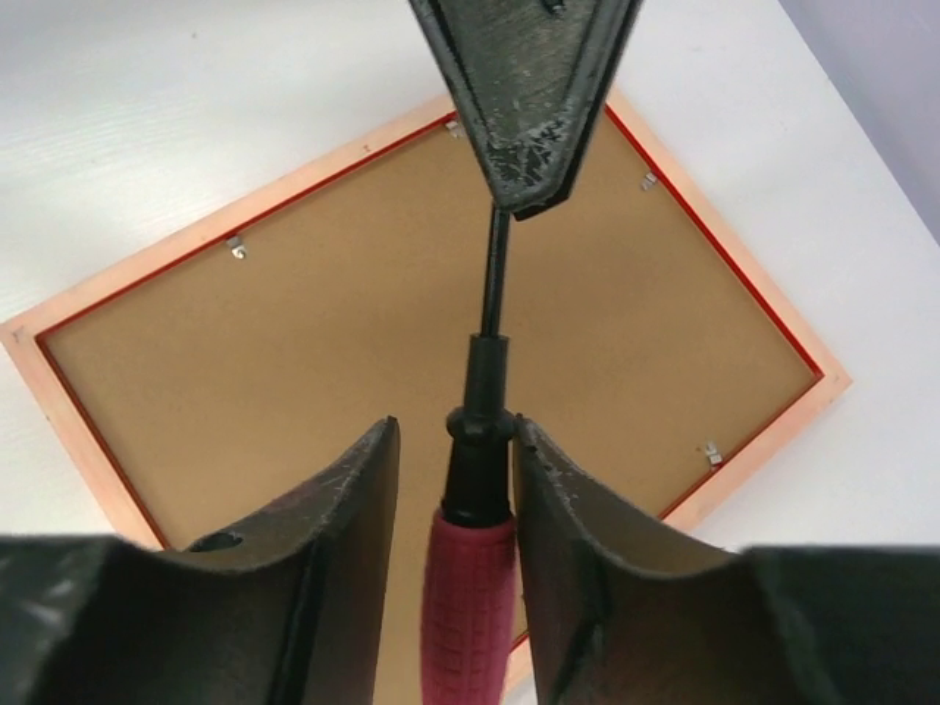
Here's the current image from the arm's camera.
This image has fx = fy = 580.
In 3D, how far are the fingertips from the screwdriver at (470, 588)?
3.9 centimeters.
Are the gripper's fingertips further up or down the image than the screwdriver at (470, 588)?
Up.
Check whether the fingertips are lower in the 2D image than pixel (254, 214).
Yes.
